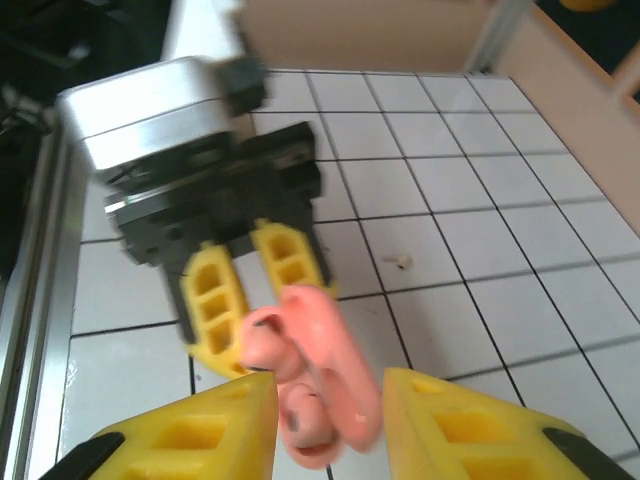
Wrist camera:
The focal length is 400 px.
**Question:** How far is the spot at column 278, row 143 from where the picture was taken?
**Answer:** 17.6 centimeters

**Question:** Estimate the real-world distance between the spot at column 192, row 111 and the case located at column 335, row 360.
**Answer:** 8.6 centimeters

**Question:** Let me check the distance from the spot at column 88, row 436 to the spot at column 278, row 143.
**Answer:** 28.0 centimeters

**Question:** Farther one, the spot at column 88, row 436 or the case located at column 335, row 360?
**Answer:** the spot at column 88, row 436

